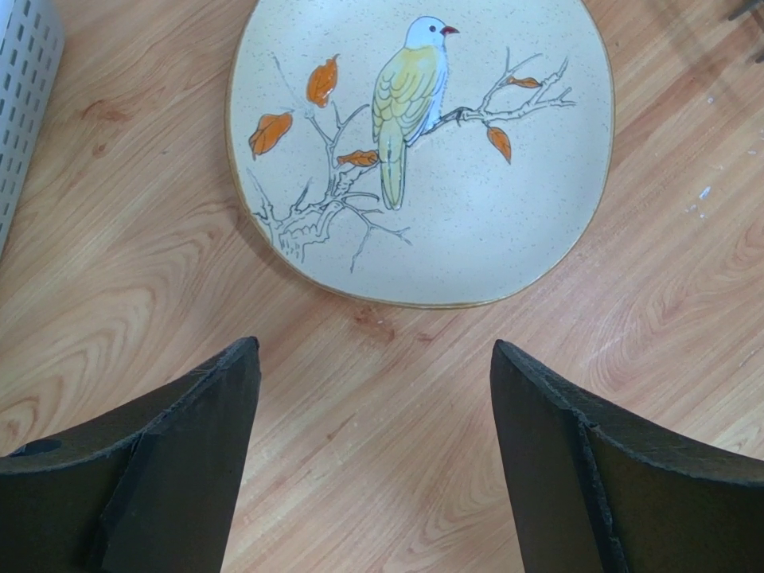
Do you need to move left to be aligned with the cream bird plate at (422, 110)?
No.
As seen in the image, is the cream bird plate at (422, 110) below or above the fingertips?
Above.
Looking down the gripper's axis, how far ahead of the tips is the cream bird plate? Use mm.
171
